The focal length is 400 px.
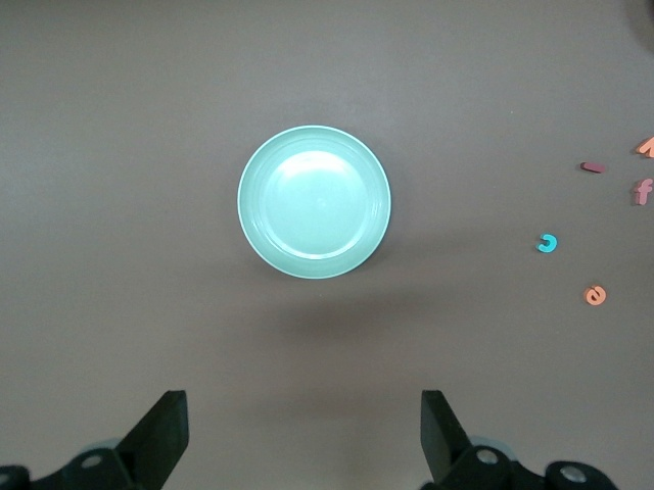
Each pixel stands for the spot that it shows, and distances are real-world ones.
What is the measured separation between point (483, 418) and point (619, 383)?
0.197 metres

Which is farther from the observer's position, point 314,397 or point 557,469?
point 314,397

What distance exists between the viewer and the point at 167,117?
521 mm

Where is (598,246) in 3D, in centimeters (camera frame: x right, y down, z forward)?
(36.1, -0.4, 52.9)

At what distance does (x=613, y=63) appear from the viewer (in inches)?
19.18

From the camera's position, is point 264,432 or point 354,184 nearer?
point 354,184

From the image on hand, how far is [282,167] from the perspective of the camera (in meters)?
0.518

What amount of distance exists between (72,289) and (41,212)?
0.115m

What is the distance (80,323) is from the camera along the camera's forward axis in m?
0.579

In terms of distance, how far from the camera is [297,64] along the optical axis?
50.3 cm

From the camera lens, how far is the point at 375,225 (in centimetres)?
52.0

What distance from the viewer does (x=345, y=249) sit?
0.531 m

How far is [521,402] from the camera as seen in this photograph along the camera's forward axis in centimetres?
57.3

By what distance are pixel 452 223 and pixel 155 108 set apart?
42.2 cm

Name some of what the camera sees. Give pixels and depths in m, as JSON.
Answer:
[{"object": "green plate", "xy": [314, 202], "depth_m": 0.525}]

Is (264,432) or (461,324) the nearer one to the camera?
(461,324)

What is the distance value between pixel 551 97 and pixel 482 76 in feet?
0.300

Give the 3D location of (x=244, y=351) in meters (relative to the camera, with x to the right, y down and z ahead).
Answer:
(-0.124, 0.149, 0.576)
